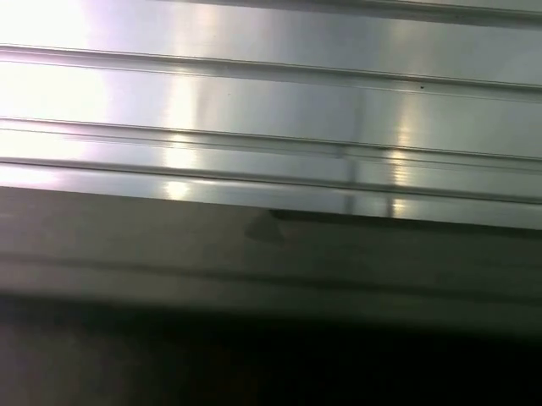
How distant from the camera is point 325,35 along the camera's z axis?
7.33 inches

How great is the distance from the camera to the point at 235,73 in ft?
0.620

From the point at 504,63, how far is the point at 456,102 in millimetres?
32

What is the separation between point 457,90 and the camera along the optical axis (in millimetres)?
188

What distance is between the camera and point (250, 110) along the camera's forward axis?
0.629ft

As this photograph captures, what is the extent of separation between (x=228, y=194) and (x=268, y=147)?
38 mm

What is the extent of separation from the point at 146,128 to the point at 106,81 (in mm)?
34

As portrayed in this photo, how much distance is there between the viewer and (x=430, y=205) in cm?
20.1

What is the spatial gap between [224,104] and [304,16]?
6.6 centimetres

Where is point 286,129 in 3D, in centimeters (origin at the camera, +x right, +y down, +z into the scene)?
(0.9, -4.5, 19.3)

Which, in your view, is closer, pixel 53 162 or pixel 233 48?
pixel 233 48

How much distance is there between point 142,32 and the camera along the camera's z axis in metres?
0.185

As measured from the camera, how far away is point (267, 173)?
206mm

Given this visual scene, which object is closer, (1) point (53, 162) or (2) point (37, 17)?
(2) point (37, 17)

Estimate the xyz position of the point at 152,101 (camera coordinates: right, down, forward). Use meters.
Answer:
(-0.068, -0.061, 0.191)

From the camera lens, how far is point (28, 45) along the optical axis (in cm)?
18.5

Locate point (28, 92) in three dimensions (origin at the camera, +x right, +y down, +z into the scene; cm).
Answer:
(-13.9, -6.6, 19.0)

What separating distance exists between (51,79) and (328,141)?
0.163 meters

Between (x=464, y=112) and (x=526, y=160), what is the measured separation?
49 millimetres

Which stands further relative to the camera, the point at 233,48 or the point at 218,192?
the point at 218,192

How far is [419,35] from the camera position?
186 mm
